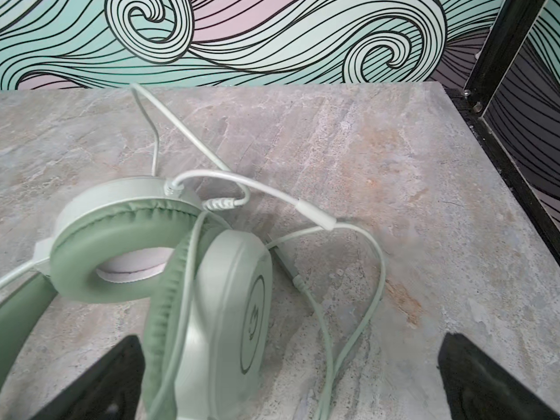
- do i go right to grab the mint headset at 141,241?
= no
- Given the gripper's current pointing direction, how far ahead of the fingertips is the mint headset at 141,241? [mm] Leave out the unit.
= 88
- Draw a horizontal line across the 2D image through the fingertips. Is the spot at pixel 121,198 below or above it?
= above
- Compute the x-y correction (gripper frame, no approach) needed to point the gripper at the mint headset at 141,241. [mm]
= 90 left, 28 down
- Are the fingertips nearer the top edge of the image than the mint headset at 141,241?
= no
